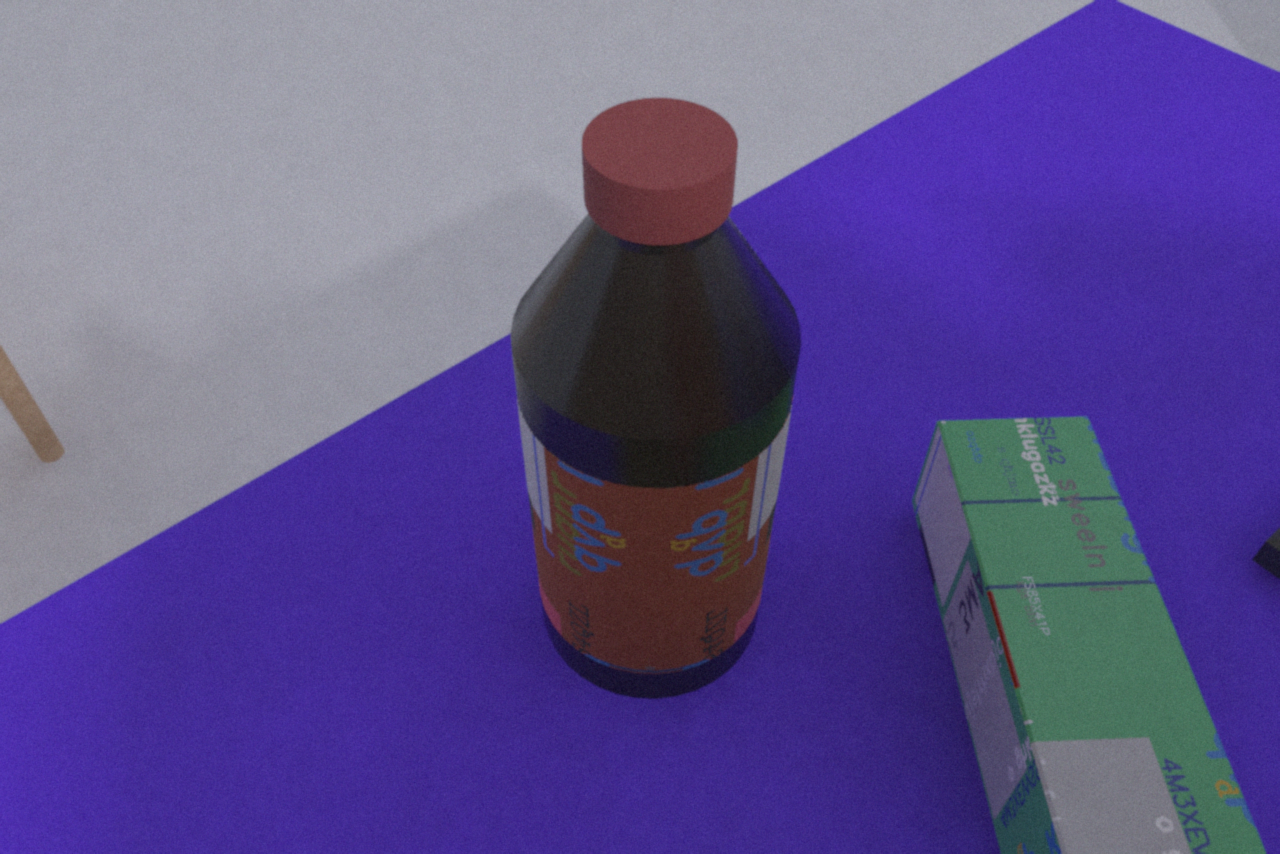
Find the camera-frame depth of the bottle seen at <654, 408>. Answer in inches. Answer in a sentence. The bottle seen at <654, 408> is at a depth of 8.9 inches.
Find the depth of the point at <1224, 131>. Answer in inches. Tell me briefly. The point at <1224, 131> is at a depth of 19.6 inches.
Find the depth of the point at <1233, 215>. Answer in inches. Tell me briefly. The point at <1233, 215> is at a depth of 18.0 inches.
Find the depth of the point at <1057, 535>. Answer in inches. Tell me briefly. The point at <1057, 535> is at a depth of 11.8 inches.
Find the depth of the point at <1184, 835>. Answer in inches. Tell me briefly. The point at <1184, 835> is at a depth of 9.7 inches.
